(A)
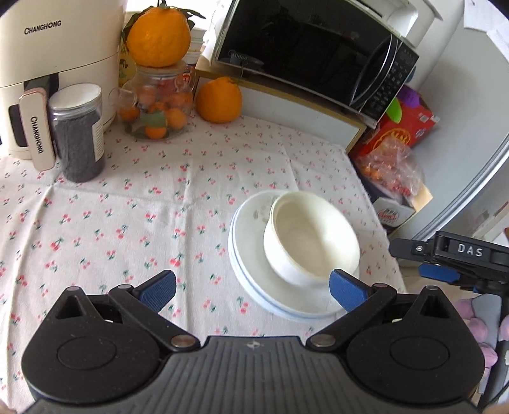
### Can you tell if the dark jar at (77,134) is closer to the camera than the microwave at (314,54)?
yes

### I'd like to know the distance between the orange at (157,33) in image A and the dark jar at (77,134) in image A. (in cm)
16.7

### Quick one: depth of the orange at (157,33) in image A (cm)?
22.4

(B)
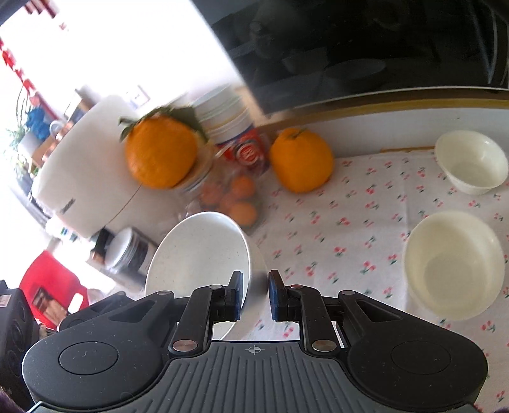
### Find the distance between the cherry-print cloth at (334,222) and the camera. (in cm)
31.0

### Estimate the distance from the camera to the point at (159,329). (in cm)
6.8

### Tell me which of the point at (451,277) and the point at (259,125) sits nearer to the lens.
point at (451,277)

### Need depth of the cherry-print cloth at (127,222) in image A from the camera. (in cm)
26.2

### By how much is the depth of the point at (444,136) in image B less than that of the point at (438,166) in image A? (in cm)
44.8

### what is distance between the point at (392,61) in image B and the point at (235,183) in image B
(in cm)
27.4

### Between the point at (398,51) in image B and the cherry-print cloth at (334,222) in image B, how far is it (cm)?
24.2

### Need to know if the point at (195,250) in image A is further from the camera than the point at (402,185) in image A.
no

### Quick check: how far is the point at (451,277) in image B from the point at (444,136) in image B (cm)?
19.7

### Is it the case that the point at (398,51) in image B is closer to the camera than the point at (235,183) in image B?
yes

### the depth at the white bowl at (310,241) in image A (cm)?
29.1

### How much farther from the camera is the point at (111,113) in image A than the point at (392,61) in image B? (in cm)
11.6

